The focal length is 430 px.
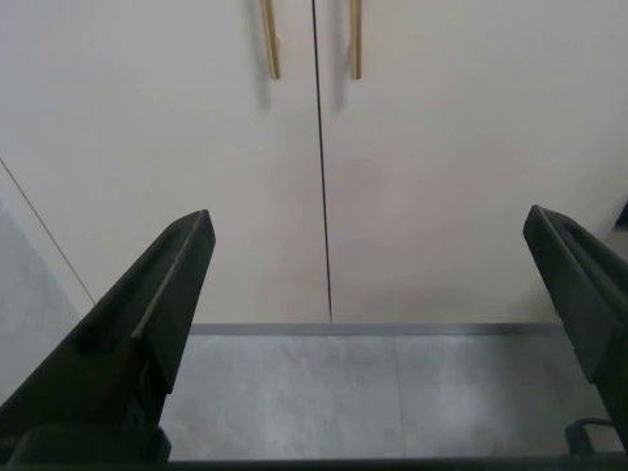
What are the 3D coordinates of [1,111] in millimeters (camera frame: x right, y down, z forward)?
(-332, -132, 475)

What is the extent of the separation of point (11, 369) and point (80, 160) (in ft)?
0.98

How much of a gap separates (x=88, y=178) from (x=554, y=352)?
0.83 metres

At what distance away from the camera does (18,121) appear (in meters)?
0.48

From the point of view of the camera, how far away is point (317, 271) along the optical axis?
64.7 cm

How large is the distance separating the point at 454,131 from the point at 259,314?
1.440 ft

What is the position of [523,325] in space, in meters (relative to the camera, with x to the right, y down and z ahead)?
(0.414, 0.177, 0.814)

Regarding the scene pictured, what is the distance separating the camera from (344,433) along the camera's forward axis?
0.72m

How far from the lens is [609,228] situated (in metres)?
0.56

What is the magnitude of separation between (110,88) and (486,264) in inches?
21.08

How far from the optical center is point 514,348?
2.633 ft

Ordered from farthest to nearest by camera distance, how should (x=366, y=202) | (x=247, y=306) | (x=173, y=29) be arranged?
(x=247, y=306) > (x=366, y=202) > (x=173, y=29)

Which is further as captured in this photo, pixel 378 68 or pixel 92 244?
pixel 92 244

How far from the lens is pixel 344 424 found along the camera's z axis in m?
0.73

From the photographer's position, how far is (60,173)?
529 millimetres

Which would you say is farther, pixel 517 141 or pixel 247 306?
pixel 247 306

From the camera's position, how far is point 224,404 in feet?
2.51

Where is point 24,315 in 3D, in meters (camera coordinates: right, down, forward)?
(-0.396, 0.111, 0.606)

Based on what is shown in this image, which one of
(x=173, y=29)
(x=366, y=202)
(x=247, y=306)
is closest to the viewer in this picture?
(x=173, y=29)

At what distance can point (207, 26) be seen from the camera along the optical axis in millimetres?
405

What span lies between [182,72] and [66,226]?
0.30 m

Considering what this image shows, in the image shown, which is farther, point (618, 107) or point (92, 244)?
point (92, 244)

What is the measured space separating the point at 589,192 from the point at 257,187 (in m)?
0.42
